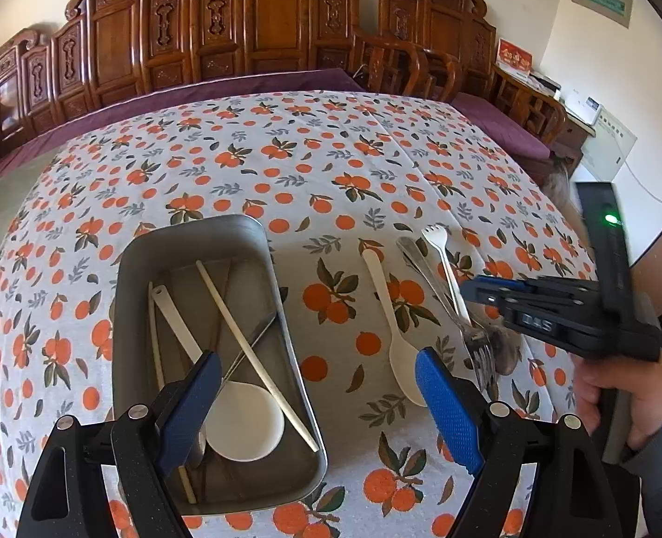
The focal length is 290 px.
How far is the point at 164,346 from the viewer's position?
0.661 ft

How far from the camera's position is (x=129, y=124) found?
1.424 feet

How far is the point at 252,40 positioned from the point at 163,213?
1047 mm

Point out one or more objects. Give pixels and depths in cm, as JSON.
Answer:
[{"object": "metal tray", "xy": [134, 295], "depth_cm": 19.5}, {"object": "orange-print tablecloth", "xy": [320, 179], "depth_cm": 35.1}, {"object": "cream spoon", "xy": [394, 332], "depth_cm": 23.3}, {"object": "white ladle", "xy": [241, 421], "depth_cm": 16.2}, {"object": "metal fork", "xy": [478, 355], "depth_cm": 21.9}]

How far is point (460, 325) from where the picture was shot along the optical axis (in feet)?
0.801

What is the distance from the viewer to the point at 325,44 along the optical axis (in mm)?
948

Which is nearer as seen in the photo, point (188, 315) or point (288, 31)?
point (188, 315)

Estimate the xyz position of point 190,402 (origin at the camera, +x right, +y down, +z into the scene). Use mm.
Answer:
(-47, 45, 81)

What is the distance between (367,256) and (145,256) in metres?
0.206

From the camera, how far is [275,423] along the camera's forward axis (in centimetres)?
16.1

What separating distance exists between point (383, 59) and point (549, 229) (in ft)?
2.580

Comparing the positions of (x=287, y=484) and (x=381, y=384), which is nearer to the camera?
(x=287, y=484)

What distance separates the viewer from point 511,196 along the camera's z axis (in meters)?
0.406

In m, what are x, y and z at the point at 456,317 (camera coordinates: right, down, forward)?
(0.120, 0.045, 0.251)

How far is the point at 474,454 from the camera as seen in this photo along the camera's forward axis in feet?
0.207

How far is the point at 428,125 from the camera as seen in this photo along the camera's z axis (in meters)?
0.520

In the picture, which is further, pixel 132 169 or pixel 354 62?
pixel 354 62

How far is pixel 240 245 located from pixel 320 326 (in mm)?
102
